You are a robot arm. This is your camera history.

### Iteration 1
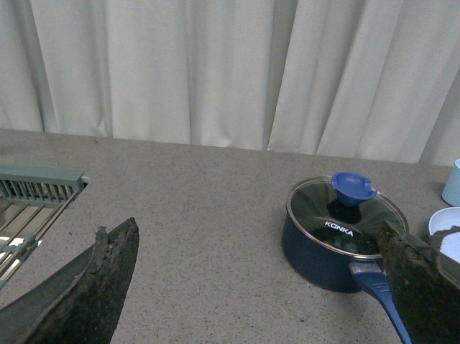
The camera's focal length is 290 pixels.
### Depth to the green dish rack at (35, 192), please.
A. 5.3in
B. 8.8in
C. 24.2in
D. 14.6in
C.


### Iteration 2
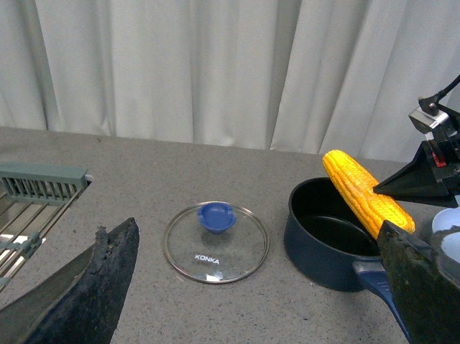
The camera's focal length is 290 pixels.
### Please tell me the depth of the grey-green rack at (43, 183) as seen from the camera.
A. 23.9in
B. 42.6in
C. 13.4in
A.

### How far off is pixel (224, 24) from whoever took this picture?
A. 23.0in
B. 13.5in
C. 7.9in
A.

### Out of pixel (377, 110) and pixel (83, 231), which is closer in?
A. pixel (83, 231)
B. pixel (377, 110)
A.

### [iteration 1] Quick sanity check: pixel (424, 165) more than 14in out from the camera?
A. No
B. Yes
B.

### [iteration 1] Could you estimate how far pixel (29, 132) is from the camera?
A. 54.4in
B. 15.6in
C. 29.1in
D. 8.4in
C.

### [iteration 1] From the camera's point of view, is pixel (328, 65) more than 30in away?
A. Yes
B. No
B.

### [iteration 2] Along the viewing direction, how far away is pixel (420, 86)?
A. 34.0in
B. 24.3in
B.

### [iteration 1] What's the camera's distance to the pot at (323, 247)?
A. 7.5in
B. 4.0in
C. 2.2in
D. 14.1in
D.

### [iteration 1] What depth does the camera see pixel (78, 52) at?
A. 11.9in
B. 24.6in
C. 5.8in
B.

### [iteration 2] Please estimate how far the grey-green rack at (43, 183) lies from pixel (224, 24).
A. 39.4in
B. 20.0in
B.

